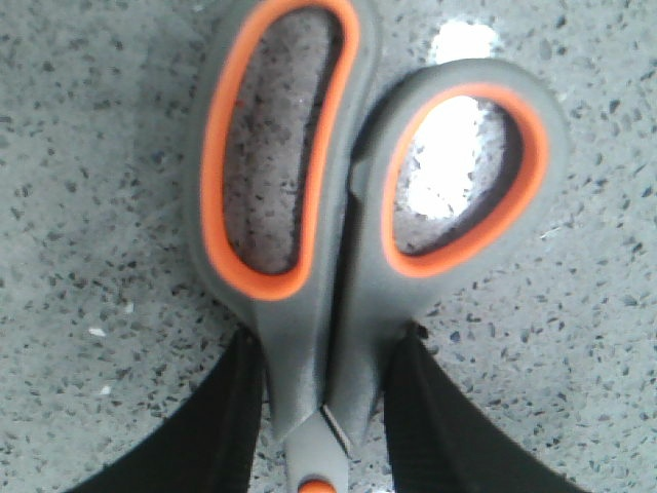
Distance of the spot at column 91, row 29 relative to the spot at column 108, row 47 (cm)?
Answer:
0.5 centimeters
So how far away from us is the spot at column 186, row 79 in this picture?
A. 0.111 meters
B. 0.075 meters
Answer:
A. 0.111 meters
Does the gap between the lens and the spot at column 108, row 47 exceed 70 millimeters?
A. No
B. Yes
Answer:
B. Yes
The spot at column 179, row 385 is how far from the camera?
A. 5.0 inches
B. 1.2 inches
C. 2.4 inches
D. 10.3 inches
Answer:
A. 5.0 inches
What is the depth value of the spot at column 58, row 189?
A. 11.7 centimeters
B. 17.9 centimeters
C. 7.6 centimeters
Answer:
A. 11.7 centimeters
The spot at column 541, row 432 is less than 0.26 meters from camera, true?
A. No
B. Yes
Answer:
B. Yes
